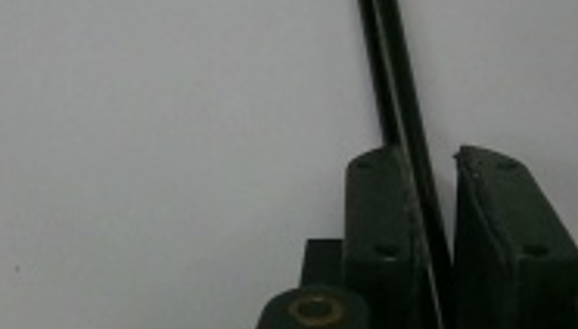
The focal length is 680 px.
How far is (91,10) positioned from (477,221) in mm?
95

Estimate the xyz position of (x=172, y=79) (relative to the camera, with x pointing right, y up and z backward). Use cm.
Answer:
(-2.2, 1.6, -13.2)

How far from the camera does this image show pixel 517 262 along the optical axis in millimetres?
68

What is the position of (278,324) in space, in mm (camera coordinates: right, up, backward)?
(-1, -16, -67)

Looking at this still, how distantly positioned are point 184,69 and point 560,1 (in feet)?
0.24

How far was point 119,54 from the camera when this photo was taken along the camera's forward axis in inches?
5.35

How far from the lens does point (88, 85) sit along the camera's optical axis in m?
0.14

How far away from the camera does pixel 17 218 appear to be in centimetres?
12.7

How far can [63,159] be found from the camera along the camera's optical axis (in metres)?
0.13

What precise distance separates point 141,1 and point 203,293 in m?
0.06

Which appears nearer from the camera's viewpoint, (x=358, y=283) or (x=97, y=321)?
(x=358, y=283)

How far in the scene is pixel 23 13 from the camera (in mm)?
144

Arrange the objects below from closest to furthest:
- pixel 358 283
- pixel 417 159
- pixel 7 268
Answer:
pixel 358 283 < pixel 417 159 < pixel 7 268

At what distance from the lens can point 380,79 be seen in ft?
0.40

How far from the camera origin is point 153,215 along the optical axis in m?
0.12

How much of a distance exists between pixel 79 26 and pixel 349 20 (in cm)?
5.4

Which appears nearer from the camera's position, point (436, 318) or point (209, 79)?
point (436, 318)

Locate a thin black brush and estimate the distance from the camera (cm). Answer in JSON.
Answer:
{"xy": [386, 38], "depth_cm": 12.2}
